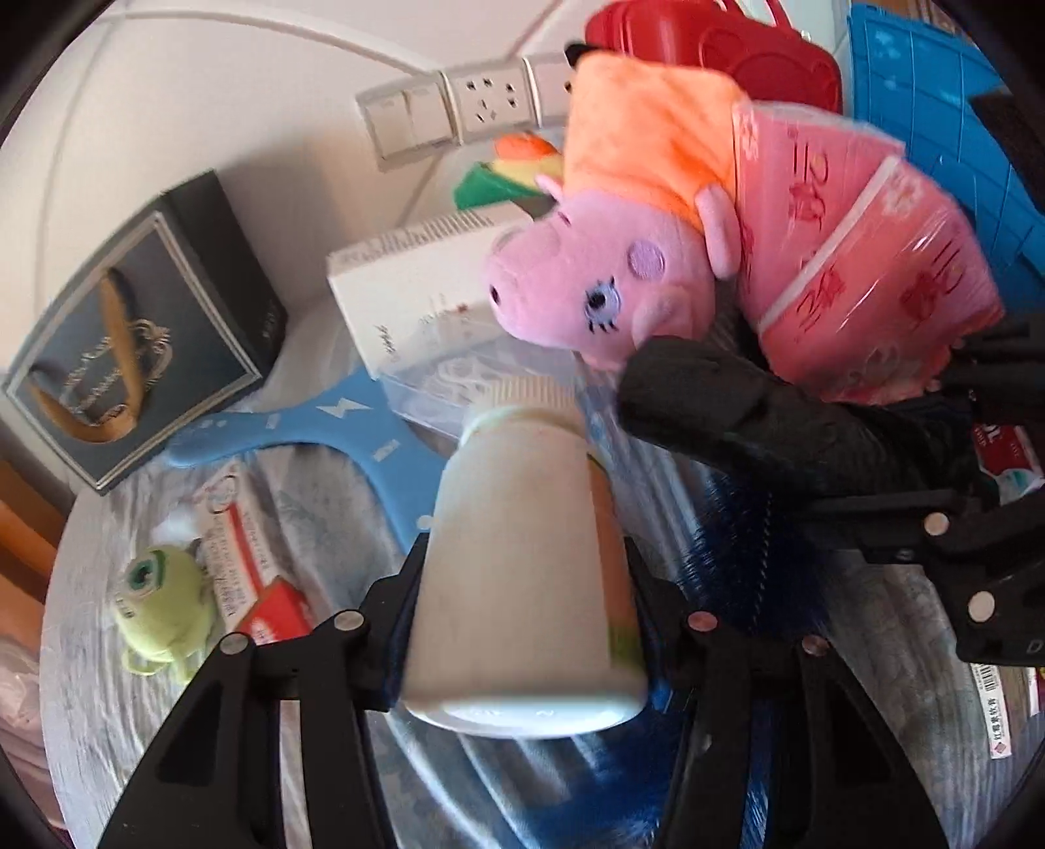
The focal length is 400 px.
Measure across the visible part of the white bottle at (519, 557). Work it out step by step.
Physical size ≈ 4.9 cm
Edges: (426, 557), (625, 557)
Apparent size = 625 − 426 = 199 px
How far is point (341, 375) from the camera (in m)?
0.248
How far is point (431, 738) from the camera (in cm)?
11.3
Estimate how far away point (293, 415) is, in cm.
22.4
